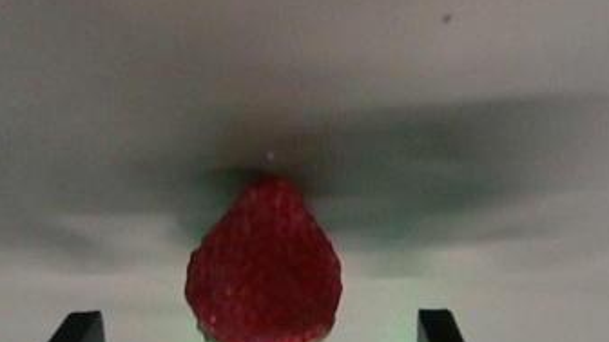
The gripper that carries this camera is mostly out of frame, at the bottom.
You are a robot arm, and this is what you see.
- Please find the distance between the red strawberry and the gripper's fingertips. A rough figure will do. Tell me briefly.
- I'd put it at 4 centimetres.
